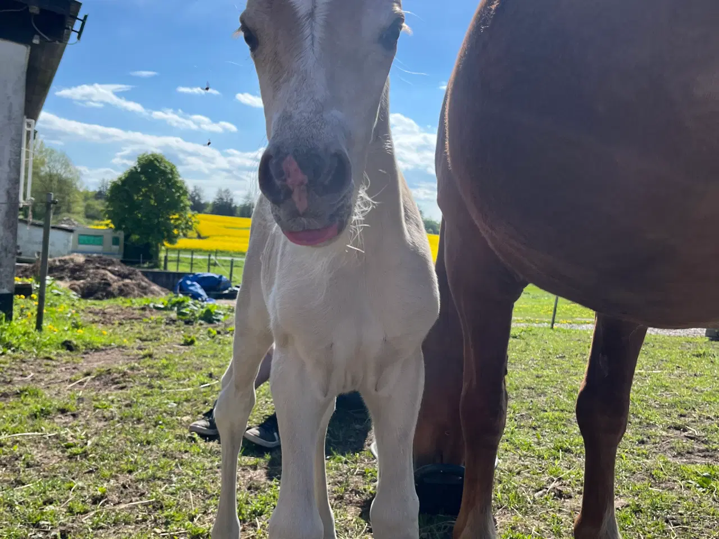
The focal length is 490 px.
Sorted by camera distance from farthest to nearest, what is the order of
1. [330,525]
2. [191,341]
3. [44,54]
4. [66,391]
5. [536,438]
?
1. [44,54]
2. [191,341]
3. [66,391]
4. [536,438]
5. [330,525]

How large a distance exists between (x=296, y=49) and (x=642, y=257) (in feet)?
3.43

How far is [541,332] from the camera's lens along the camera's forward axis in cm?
1052

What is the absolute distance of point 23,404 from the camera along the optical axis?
169 inches

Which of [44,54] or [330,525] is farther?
[44,54]

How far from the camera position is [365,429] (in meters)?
4.05

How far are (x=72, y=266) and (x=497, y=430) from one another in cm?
1641

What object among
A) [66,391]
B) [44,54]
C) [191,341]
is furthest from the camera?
[44,54]

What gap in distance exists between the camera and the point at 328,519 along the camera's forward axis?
2.32 m

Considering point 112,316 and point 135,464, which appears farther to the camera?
point 112,316

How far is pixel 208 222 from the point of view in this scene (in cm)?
4125

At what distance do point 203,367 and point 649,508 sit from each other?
4837 millimetres

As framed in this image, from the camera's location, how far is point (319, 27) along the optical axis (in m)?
1.37

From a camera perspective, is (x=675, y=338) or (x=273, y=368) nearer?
(x=273, y=368)

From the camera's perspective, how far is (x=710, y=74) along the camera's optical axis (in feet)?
3.01

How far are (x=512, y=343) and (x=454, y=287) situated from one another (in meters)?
7.29

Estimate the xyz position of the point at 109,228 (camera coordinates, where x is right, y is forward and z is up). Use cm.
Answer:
(-1609, 3153, 262)

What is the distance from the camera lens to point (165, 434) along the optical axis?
379 cm

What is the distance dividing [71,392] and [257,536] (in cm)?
316

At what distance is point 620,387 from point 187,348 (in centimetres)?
623

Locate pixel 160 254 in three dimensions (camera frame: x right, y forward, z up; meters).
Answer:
(-13.02, 32.16, 0.98)

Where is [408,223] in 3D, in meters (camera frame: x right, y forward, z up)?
(0.20, 2.03, 0.19)

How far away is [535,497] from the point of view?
2.86 meters
